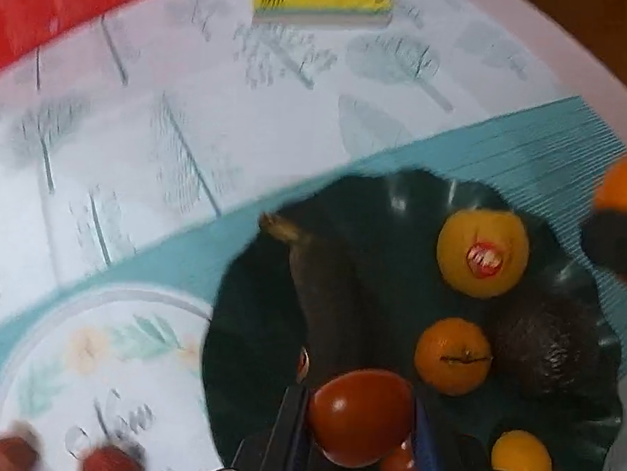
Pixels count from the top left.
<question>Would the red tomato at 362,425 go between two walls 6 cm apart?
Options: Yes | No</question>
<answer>Yes</answer>
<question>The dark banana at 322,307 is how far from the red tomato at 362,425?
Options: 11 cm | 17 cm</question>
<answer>11 cm</answer>
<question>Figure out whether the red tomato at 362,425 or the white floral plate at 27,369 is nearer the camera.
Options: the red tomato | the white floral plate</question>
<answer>the red tomato</answer>
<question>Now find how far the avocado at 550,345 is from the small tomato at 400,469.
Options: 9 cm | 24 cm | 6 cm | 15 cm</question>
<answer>9 cm</answer>
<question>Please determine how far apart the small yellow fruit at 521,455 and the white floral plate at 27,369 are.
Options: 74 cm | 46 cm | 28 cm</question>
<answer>28 cm</answer>
